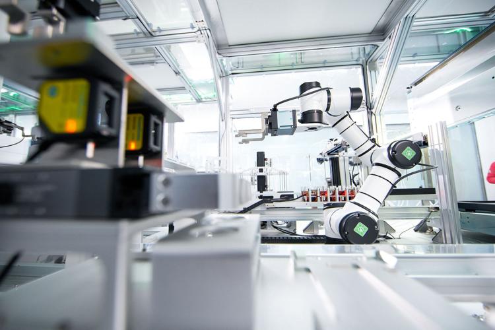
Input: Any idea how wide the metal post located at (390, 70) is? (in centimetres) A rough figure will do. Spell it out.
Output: Six centimetres
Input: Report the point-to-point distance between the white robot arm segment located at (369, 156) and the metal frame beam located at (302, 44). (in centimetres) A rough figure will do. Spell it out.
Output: Seventy centimetres
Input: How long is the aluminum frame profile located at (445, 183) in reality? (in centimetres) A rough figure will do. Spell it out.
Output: Forty-two centimetres
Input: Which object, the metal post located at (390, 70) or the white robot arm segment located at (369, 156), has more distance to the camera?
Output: The metal post
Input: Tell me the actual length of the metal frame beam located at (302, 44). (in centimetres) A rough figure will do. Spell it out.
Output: Eighty-one centimetres
